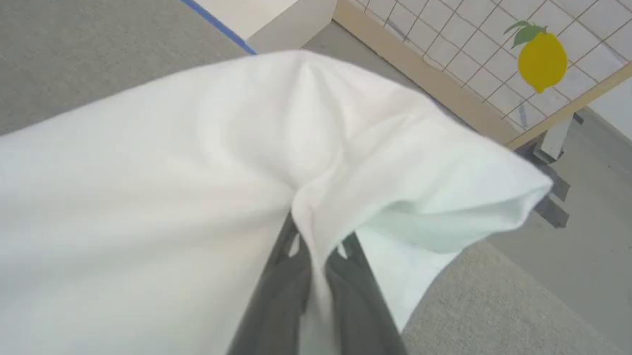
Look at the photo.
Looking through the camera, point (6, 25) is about 212 millimeters away.
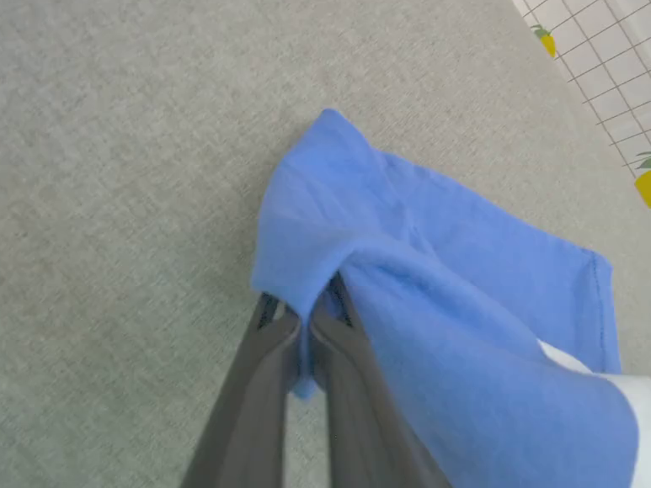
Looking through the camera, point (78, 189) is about 137 millimeters away.
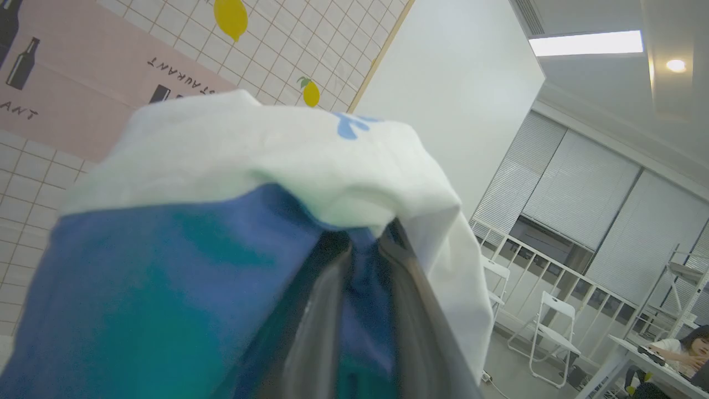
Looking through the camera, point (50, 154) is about 485 millimeters away.
